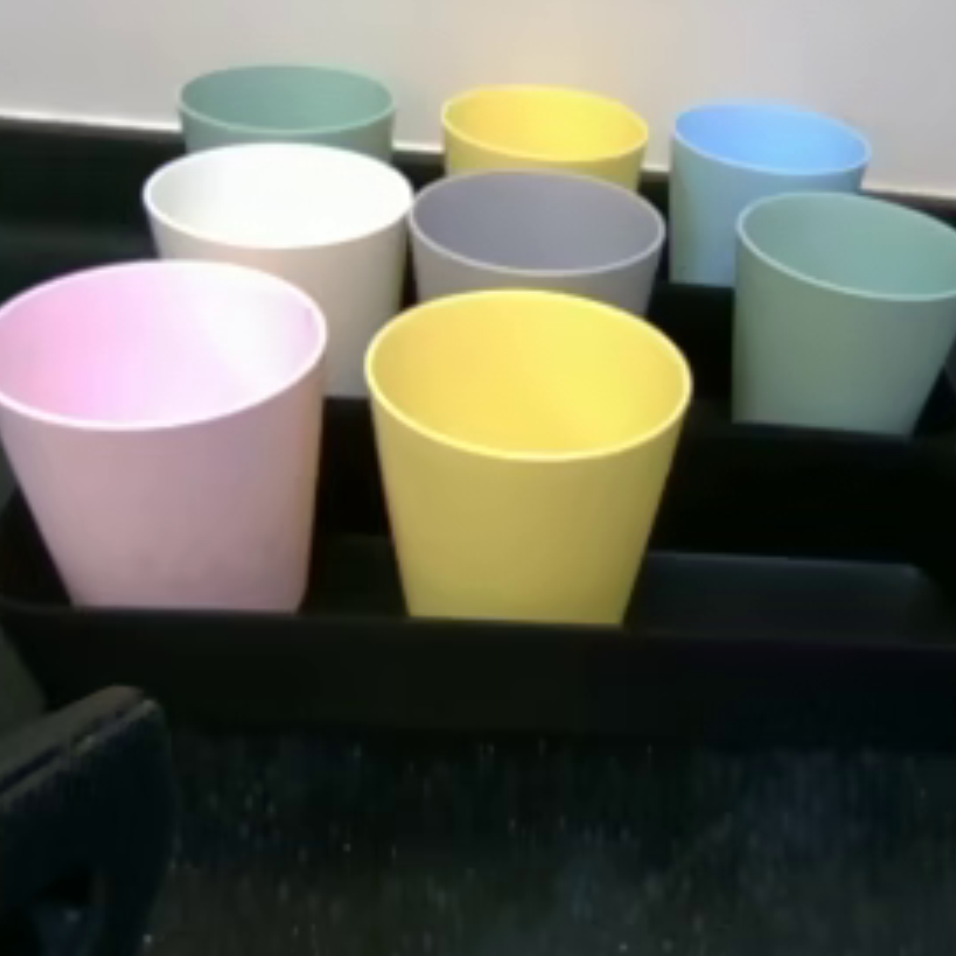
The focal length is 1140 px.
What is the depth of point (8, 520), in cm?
26.8
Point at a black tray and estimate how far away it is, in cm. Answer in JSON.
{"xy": [852, 604], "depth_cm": 33.9}
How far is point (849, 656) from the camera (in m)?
0.27
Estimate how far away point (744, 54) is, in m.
0.45
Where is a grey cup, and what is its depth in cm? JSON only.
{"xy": [516, 229], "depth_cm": 36.1}
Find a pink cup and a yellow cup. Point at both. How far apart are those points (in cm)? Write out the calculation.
Pink cup: pixel (152, 362), depth ≈ 28.3 cm
Yellow cup: pixel (530, 383), depth ≈ 29.2 cm
Offset across the image ≈ 9.4 cm
Depth offset = 29.2 - 28.3 = 0.9 cm
Total distance = √(offset across the image² + depth offset²) = √(9.4² + 0.9²) = 9.4 cm
